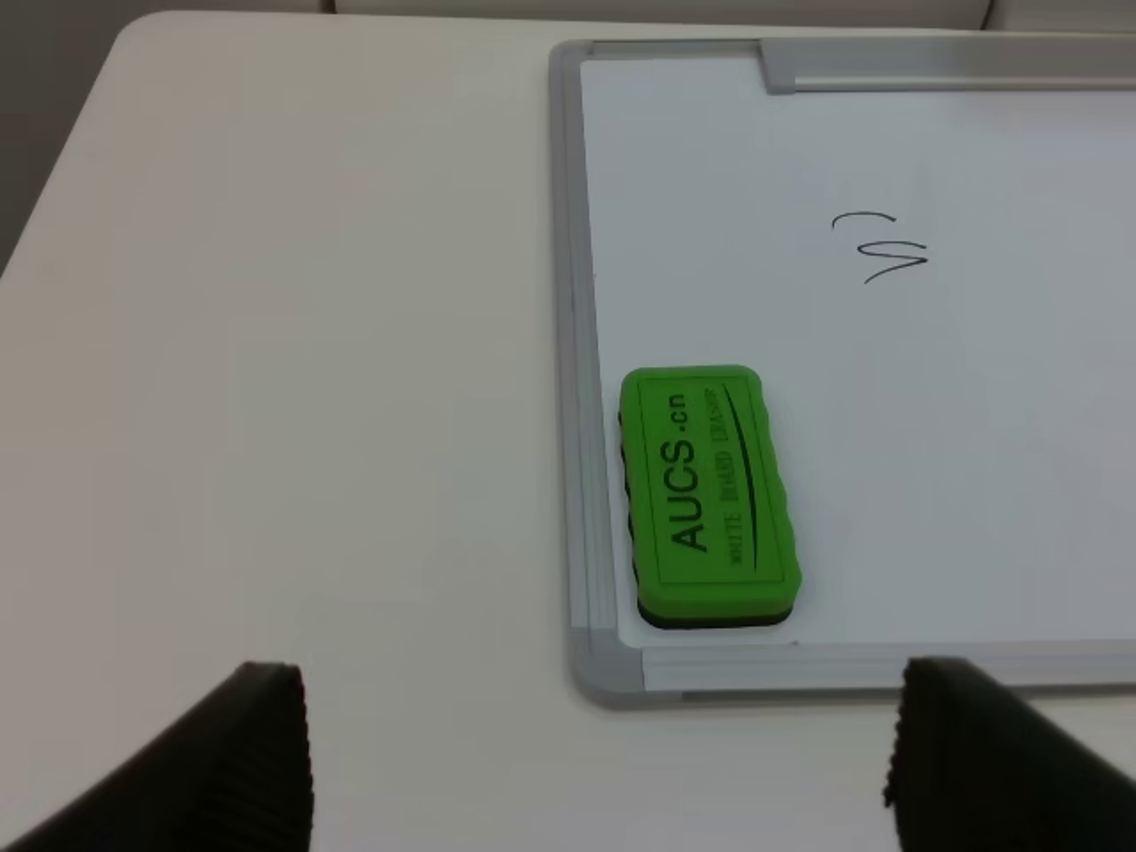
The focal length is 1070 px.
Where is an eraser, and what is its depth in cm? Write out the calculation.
Position in the image: (712, 531)
Edge pixels: (631, 506), (781, 486)
Apparent size = √((781 - 631)² + (506 - 486)²) = 151 px
Real size ≈ 5.9 cm
Depth = focal length × real size / apparent size = 1070 × 5.9 / 151 = 41.8 cm
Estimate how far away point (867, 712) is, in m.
0.388
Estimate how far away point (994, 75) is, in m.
0.619
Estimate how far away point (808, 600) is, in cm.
41.6
